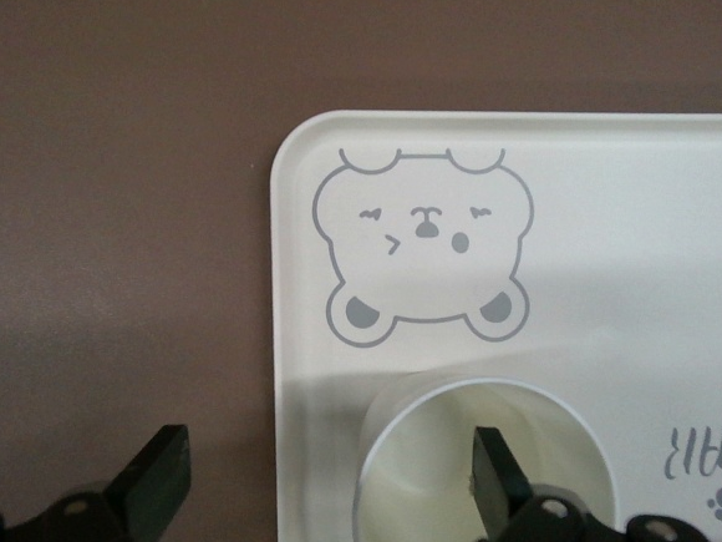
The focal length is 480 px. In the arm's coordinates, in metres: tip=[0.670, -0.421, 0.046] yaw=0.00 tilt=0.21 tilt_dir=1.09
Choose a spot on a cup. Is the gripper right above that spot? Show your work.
Cup: at (431, 466)
Going straight down, the gripper lands at: (327, 423)
Error right in the picture ≈ 0.046 m
Error up in the picture ≈ -0.021 m
Picture right, in the arm's axes = (cos(yaw), sin(yaw)) = (cos(0.00), sin(0.00)) = (1.000, 0.000)
Picture up, in the arm's axes = (-sin(yaw), cos(yaw)) = (0.000, 1.000)
Move = error right × picture right + error up × picture up = 0.046 × (1.000, 0.000) + (-0.021) × (0.000, 1.000) = (0.046, -0.021) m
Target = tip + move = (0.670, -0.421) + (0.046, -0.021) = (0.716, -0.442) m
Distance to move = √(0.046² + (-0.021)²) = 0.051 m
Lined up (within 0.02 m)? 0.051 ≥ 0.02, so no
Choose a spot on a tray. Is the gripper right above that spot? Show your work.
Tray: at (618, 228)
Going straight down, the gripper lands at: (327, 423)
Error right in the picture ≈ 0.141 m
Error up in the picture ≈ 0.085 m
Picture right, in the arm's axes = (cos(yaw), sin(yaw)) = (cos(0.00), sin(0.00)) = (1.000, 0.000)
Picture up, in the arm's axes = (-sin(yaw), cos(yaw)) = (0.000, 1.000)
Move = error right × picture right + error up × picture up = 0.141 × (1.000, 0.000) + 0.085 × (0.000, 1.000) = (0.141, 0.085) m
Target = tip + move = (0.670, -0.421) + (0.141, 0.085) = (0.811, -0.336) m
Distance to move = √(0.141² + 0.085²) = 0.165 m
Lined up (within 0.02 m)? 0.165 ≥ 0.02, so no
